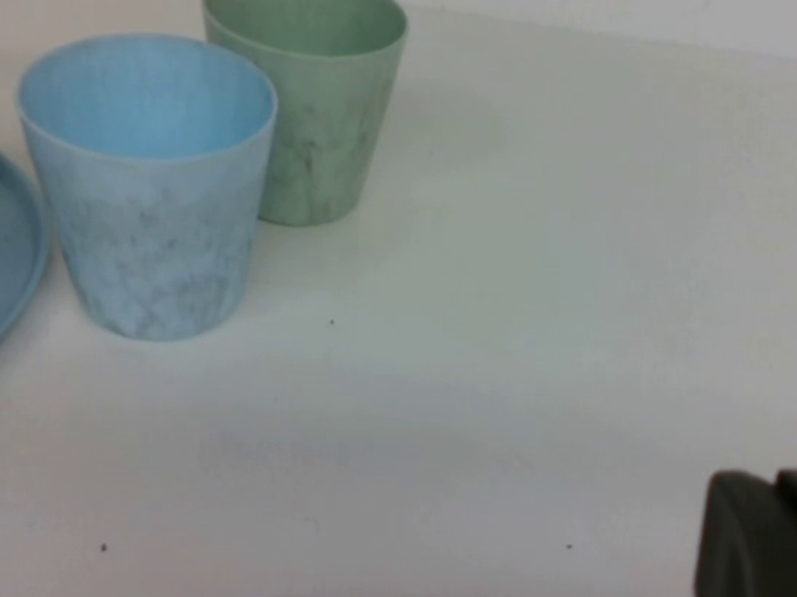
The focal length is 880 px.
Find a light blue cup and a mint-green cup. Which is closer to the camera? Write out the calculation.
Light blue cup: at (149, 127), depth ~ 30.5 cm
Mint-green cup: at (324, 32), depth ~ 38.1 cm
Compare the depths: 30.5 < 38.1
Closer: light blue cup
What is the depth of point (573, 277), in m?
0.385
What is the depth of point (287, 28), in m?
0.380
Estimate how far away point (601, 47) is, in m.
0.569
